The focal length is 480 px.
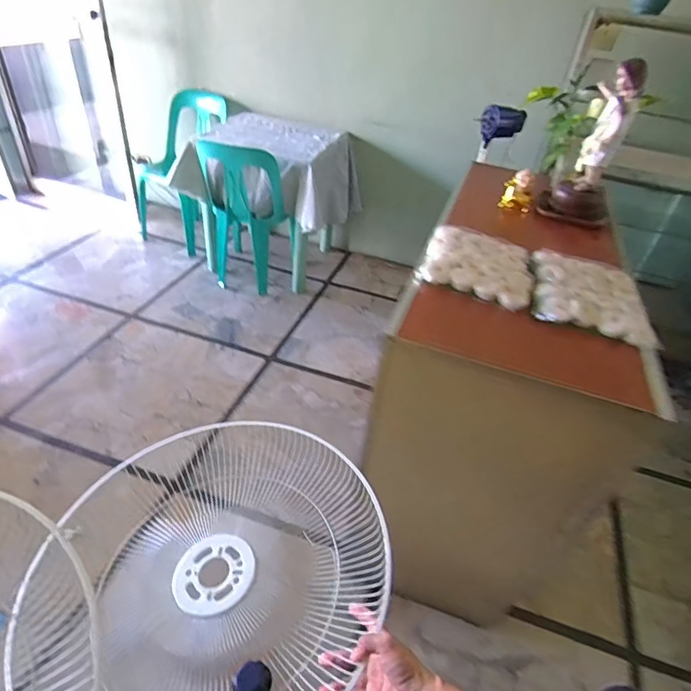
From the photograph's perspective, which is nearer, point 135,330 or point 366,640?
point 366,640

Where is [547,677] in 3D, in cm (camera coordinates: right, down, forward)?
(54.1, 89.0, 127.3)

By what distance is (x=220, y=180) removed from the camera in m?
2.163

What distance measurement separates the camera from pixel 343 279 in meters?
2.681

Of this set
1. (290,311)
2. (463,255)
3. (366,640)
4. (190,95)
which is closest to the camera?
(366,640)

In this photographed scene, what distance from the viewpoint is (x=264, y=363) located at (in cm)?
204.0

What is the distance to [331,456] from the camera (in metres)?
0.790

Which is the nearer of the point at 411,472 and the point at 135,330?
the point at 411,472

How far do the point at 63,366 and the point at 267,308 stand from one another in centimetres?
89.6

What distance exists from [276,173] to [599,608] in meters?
1.973

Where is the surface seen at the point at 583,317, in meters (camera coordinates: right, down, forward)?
(0.454, -0.053, 0.907)

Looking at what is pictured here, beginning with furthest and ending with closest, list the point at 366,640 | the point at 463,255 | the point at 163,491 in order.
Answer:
the point at 163,491
the point at 463,255
the point at 366,640

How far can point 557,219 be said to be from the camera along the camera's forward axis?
1323mm

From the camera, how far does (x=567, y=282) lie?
3.257 feet

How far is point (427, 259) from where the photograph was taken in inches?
41.35

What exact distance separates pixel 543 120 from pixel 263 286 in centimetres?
144.7

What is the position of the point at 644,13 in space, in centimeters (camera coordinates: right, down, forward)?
(110.1, -122.4, 174.8)

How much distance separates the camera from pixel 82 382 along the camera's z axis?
189.6 centimetres

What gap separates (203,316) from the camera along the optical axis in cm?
230.5

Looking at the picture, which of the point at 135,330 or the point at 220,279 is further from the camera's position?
the point at 220,279

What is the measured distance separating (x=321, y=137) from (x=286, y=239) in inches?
23.25

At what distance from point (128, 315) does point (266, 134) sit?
1.090 m

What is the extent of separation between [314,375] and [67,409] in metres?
0.951
